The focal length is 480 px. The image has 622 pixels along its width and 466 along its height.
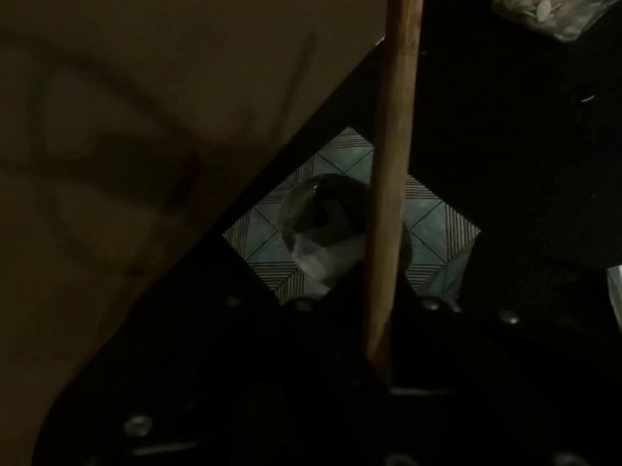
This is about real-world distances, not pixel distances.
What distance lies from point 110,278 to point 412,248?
250mm

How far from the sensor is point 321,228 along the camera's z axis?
1.164 ft

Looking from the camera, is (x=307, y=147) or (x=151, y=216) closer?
(x=151, y=216)

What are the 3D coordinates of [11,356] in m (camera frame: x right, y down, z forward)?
(-0.225, 0.093, 0.343)

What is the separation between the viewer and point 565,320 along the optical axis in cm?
36.9

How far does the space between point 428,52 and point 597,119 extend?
0.17 m

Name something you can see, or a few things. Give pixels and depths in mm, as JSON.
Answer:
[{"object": "spoon", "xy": [393, 162], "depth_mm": 129}]

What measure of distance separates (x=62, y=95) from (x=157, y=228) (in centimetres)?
14.6

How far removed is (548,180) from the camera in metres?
0.42

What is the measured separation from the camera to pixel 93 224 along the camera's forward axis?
342 millimetres

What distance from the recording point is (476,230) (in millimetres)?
277

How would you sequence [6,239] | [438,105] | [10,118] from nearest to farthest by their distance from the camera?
[10,118], [6,239], [438,105]

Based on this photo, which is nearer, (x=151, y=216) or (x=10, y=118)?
(x=10, y=118)

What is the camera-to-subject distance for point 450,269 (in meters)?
0.29

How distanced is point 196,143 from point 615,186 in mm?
345

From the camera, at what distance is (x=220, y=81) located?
1.227 ft

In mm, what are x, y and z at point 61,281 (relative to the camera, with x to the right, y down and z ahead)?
(-187, 36, 345)

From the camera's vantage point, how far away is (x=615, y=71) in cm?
45.4
